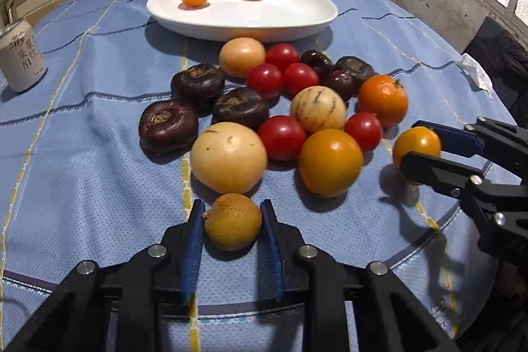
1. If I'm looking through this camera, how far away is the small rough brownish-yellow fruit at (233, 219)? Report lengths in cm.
10.6 centimetres
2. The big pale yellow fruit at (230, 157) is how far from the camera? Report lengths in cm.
12.1 centimetres
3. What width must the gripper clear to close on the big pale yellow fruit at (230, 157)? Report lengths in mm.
41 millimetres
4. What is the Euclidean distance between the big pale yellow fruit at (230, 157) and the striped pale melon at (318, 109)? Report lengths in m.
0.065 metres
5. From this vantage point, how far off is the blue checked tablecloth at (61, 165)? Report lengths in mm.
148 millimetres
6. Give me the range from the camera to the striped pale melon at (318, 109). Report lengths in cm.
13.9 centimetres
